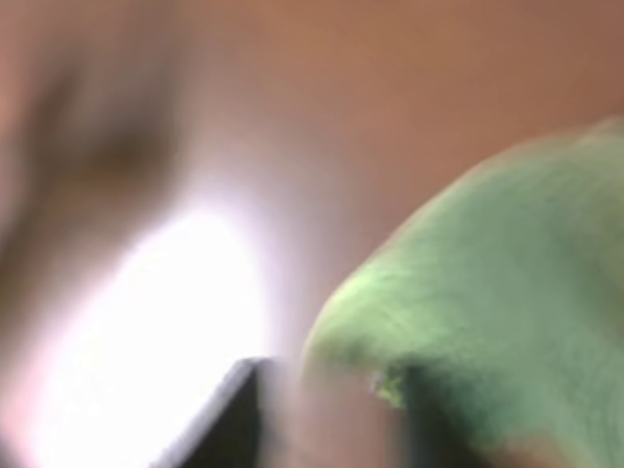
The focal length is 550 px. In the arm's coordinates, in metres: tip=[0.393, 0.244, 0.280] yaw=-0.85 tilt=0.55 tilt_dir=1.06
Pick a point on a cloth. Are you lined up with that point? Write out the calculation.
Cloth: at (619, 288)
Spot straight below the gripper: (406, 288)
Offset right in the image ~ 0.122 m
Offset up in the image ~ 0.004 m
Image right, in the arm's axes = (cos(yaw), sin(yaw)) = (cos(-0.85), sin(-0.85)) = (0.660, -0.751)
Image up, in the arm's axes = (-sin(yaw), cos(yaw)) = (0.751, 0.660)
Move = offset right * image right + offset up * image up = 0.122 * (0.660, -0.751) + 0.004 * (0.751, 0.660) = (0.084, -0.089) m
Target = tip + move = (0.393, 0.244) + (0.084, -0.089) = (0.477, 0.155) m
Length of the move = sqrt(0.084**2 + (-0.089)**2) = 0.122 m
Lined up (within 0.02 m)? 0.122 >= 0.02, so no
